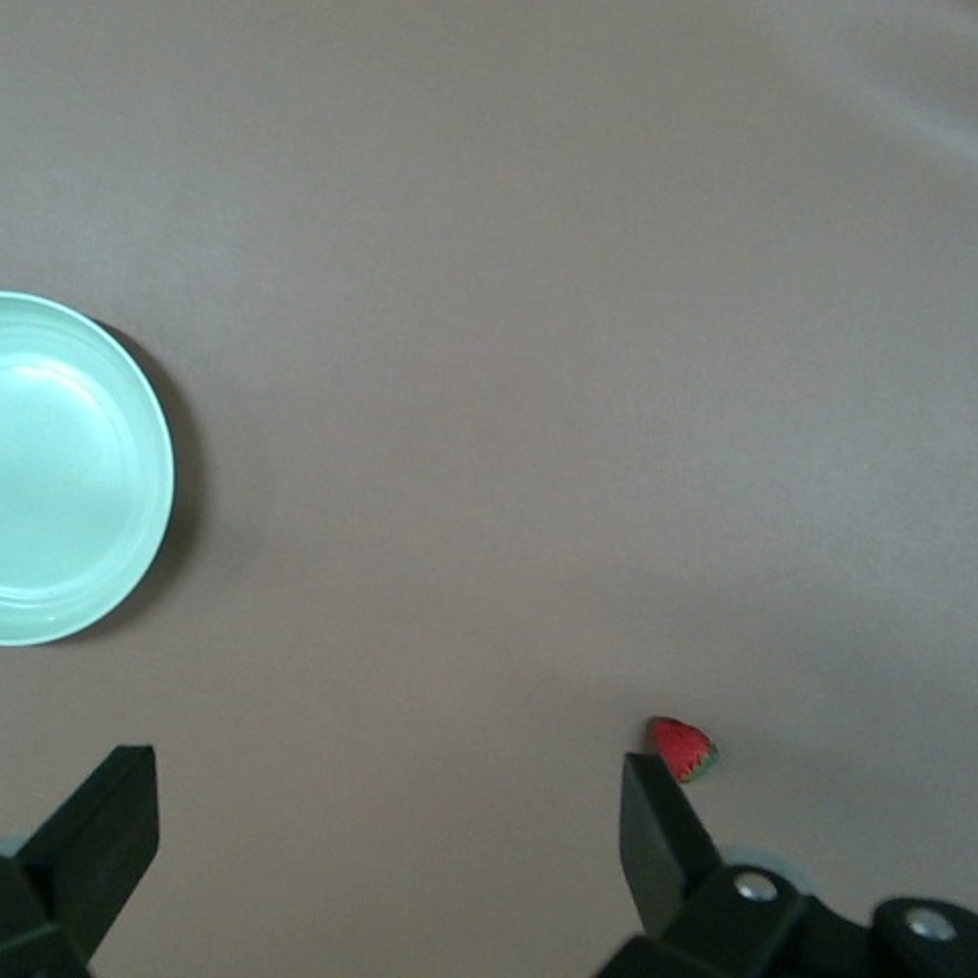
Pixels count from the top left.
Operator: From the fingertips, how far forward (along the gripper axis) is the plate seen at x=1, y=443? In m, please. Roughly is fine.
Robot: 0.30
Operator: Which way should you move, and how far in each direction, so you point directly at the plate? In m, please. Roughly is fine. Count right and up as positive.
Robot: [-0.25, +0.07]
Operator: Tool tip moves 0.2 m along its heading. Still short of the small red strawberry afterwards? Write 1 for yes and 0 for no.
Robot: 1
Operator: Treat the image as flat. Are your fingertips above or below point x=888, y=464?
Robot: below
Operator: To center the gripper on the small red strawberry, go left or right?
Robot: right
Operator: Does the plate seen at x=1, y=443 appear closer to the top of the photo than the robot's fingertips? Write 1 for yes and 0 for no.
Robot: 1
